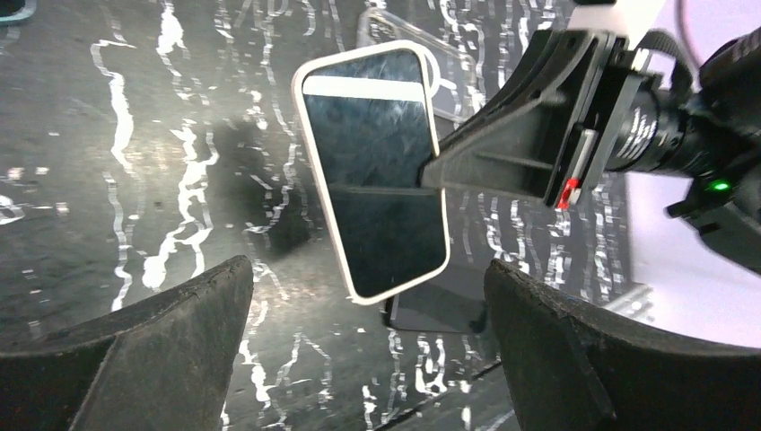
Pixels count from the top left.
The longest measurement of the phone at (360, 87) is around 14.6 cm.
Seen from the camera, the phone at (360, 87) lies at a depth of 20.4 cm.
